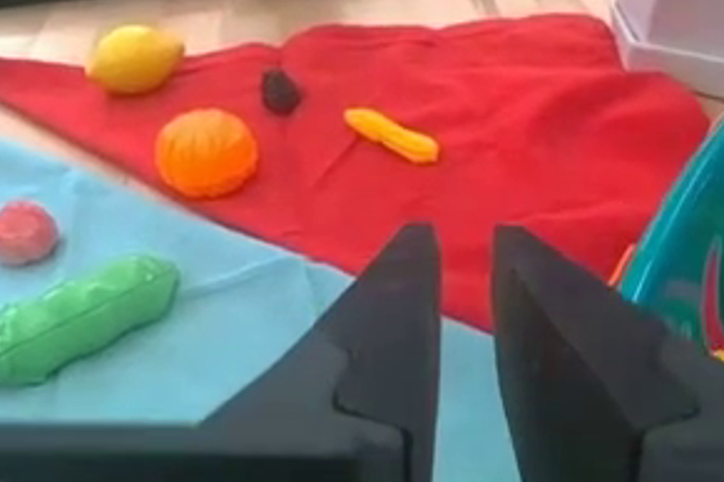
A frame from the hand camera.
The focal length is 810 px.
If the camera pans right, does the lemon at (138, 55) leave the frame earlier or later than whatever is at the centre right now?
=> earlier
Sorting items by how far they are from the camera, farthest first, does the green pod come after the lemon?
=> yes
Assuming the lemon and the green pod were identical in real size, which would cover more pixels, the lemon or the green pod?
=> the green pod
With y measured upward from the image's bottom edge, which of the green pod or the lemon comes first when sorting by y ascending?
=> the green pod
